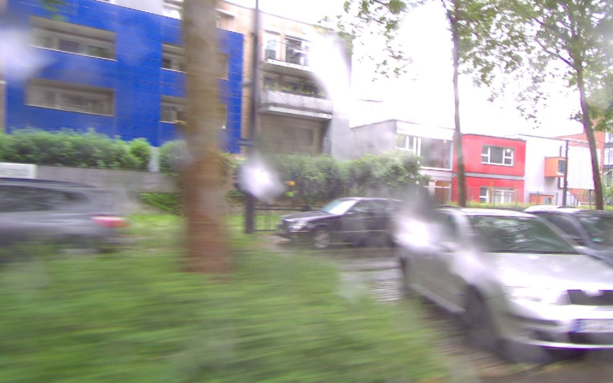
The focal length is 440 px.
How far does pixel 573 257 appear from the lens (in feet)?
13.1

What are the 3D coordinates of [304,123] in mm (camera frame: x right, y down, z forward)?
(-121, -4979, 33743)

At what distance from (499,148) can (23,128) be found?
127 ft

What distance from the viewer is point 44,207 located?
6.77 m

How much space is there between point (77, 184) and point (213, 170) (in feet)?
12.6

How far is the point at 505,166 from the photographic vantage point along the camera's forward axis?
128 feet

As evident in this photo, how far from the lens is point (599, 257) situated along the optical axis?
395cm

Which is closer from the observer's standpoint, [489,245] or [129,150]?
[489,245]

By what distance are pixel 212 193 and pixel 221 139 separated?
1.78 feet

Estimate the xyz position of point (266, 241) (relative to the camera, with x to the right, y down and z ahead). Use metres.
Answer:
(-0.44, 0.54, 4.93)

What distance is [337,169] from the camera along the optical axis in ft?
85.5

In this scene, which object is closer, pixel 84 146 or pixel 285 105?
pixel 84 146

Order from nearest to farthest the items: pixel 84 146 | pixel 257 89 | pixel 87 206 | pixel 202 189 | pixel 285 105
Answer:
pixel 202 189 < pixel 87 206 < pixel 257 89 < pixel 84 146 < pixel 285 105

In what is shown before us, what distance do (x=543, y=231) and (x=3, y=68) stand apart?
25.7m

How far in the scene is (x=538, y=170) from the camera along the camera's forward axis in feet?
137

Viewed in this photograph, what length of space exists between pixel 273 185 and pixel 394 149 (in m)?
11.0

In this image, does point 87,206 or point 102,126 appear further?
point 102,126

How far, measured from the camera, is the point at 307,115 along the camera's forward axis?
30.4 m

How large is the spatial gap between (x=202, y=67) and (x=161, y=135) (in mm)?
18343

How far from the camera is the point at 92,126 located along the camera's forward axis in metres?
20.6

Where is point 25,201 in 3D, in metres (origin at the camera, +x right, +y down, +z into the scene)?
(-4.12, 0.14, 6.64)

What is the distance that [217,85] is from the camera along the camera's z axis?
14.7ft

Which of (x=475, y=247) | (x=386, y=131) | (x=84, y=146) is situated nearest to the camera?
(x=475, y=247)
